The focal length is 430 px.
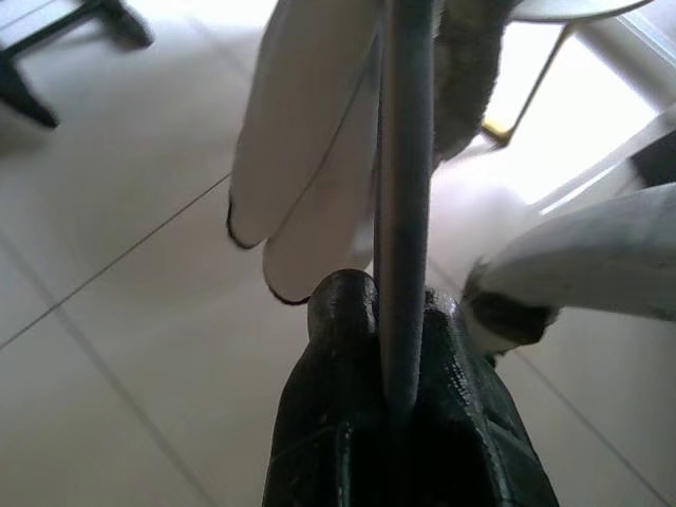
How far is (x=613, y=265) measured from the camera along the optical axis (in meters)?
0.314

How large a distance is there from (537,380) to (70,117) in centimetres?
105.2

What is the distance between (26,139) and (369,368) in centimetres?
101.8

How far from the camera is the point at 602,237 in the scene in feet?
1.048

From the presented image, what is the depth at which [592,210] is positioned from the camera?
338 millimetres

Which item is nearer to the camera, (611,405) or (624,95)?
(611,405)

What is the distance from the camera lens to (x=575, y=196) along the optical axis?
0.954m

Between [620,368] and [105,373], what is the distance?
3.178 feet

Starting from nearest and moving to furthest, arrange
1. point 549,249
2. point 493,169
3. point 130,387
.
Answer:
point 549,249 < point 130,387 < point 493,169

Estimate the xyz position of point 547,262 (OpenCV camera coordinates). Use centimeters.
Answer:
(17.9, 0.6, 36.6)

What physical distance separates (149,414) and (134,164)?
0.469 meters

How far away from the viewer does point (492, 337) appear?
17.80 inches

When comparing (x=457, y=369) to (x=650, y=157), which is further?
(x=650, y=157)

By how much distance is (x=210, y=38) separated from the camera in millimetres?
894

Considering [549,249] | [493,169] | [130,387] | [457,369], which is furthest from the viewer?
[493,169]

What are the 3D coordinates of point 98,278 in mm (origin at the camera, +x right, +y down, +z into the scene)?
(-444, 43, 794)

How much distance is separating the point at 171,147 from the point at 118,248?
0.725 ft

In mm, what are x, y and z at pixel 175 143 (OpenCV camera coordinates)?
(-321, -221, 846)

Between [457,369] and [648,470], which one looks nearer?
[457,369]

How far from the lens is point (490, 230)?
90.8cm

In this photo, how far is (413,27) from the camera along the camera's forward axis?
0.056m

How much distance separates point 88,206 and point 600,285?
852mm

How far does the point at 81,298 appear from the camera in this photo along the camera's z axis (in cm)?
78.1
